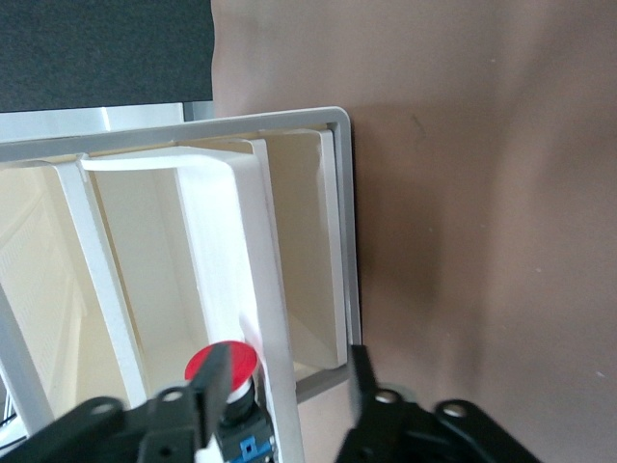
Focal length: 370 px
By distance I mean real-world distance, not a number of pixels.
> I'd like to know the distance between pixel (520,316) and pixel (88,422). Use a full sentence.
Pixel (520,316) and pixel (88,422) are 226 millimetres apart.
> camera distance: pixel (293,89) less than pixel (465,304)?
no
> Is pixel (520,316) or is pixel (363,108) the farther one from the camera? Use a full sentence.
When pixel (520,316) and pixel (363,108) are compared by camera distance, the farther is pixel (363,108).
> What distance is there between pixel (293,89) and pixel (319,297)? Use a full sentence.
distance from pixel (293,89) to pixel (319,297) is roughly 234 millimetres
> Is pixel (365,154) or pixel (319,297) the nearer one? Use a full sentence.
Looking at pixel (365,154) and pixel (319,297), the camera sits closer to pixel (365,154).
